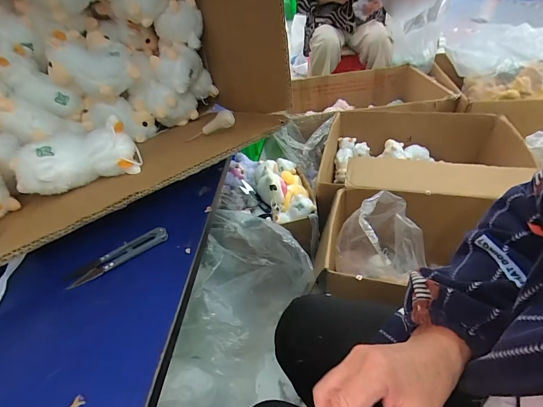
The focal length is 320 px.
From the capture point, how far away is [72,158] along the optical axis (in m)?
0.361

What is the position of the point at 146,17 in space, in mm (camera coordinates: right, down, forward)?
(-179, -267, 460)

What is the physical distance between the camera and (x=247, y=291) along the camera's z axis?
79.3 cm

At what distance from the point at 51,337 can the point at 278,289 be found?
1.888 feet

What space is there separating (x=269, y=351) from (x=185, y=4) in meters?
0.736

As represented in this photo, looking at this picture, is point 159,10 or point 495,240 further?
point 159,10

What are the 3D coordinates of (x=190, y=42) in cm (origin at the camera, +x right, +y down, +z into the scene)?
(-12.6, -24.9, 49.7)

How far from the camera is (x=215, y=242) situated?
751 millimetres

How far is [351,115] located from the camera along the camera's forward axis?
3.880ft

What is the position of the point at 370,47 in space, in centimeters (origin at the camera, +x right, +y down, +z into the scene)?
(49.0, -77.6, 159.4)

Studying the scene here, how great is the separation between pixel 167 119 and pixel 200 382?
1.557 feet

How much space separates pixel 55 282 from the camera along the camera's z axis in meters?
0.317

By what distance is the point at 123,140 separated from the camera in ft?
1.240

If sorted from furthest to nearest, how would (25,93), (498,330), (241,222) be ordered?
(241,222) > (25,93) > (498,330)

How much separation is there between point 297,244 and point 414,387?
0.473 m

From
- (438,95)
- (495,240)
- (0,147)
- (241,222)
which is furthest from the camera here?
(438,95)

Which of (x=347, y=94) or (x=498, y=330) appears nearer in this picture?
(x=498, y=330)

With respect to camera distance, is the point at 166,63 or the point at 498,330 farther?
the point at 166,63

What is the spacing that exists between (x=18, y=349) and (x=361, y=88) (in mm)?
1651

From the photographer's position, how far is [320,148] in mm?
1127

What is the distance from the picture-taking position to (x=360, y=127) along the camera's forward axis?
1.200 metres

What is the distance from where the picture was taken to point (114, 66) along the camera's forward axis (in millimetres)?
458

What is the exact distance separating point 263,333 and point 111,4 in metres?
0.741
